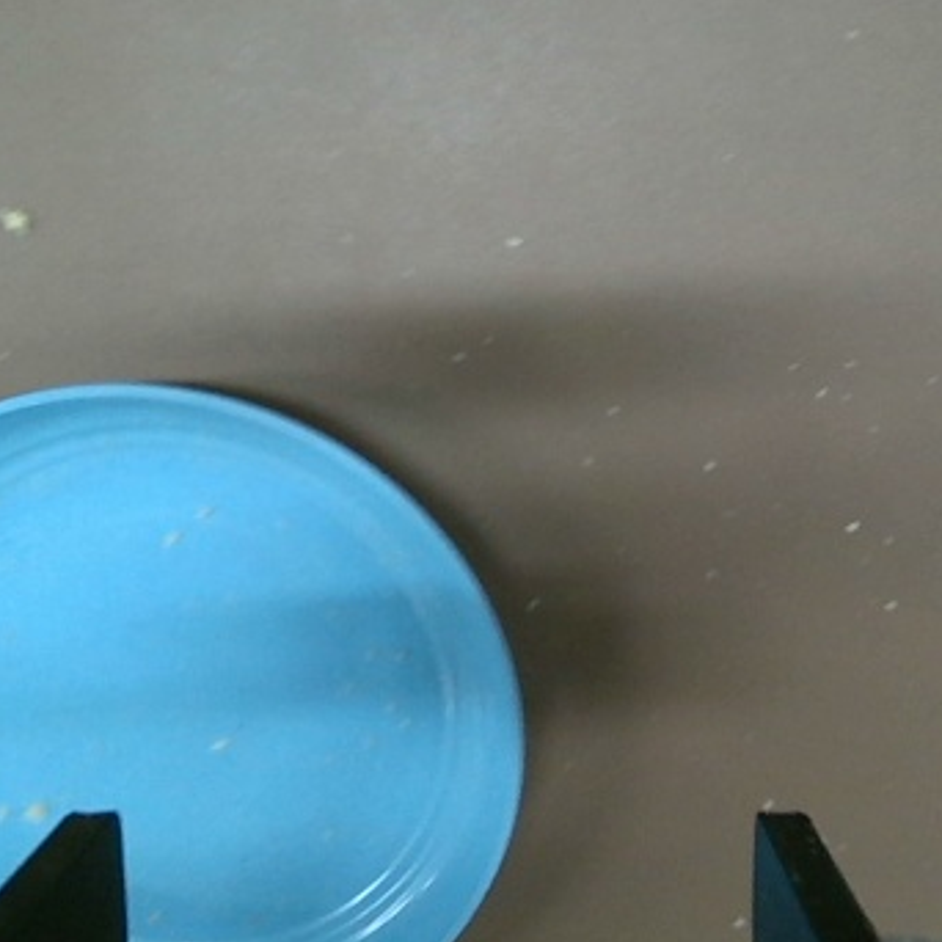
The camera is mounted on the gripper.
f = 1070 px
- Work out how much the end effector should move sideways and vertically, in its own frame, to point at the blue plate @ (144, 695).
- 9.4 centimeters to the left and 2.5 centimeters down
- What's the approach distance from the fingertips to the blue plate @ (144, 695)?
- approx. 13.5 centimeters
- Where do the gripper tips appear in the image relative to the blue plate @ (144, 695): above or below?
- below
